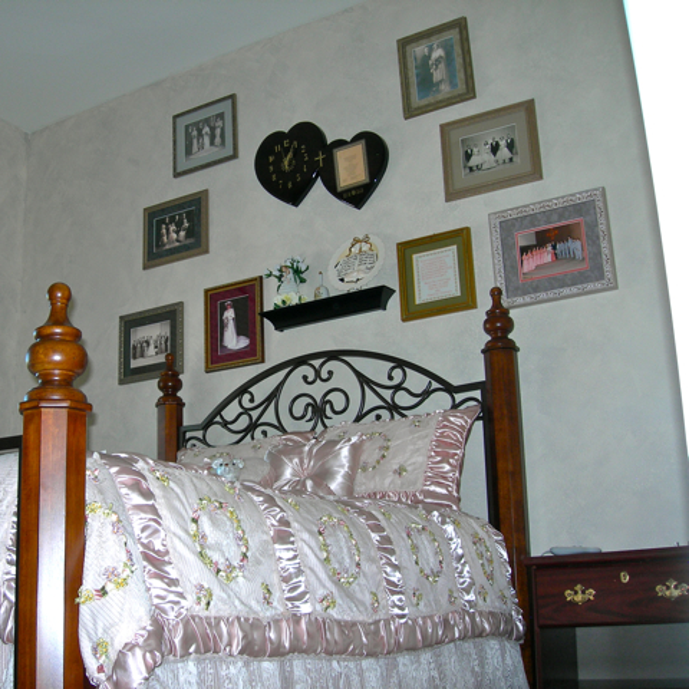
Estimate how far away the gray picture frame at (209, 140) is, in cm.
486.4
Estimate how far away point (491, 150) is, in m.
3.969
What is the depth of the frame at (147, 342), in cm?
482.8
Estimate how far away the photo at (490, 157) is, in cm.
398.3
